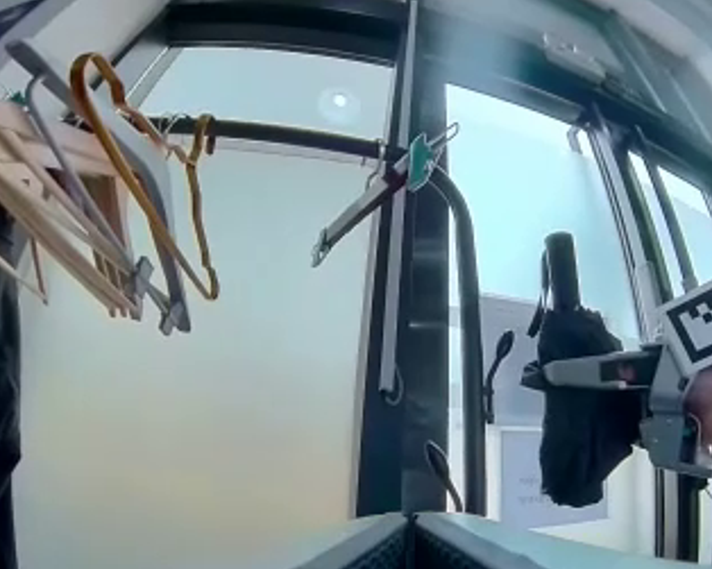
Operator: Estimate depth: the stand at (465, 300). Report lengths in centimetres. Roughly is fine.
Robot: 39 cm
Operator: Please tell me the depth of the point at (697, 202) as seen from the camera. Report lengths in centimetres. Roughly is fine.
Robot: 112 cm
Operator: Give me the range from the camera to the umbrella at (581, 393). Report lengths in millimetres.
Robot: 263 mm
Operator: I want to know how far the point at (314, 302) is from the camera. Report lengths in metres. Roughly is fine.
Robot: 0.70 m
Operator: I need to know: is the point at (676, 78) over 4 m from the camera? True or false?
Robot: false
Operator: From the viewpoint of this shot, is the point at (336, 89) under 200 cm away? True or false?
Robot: true
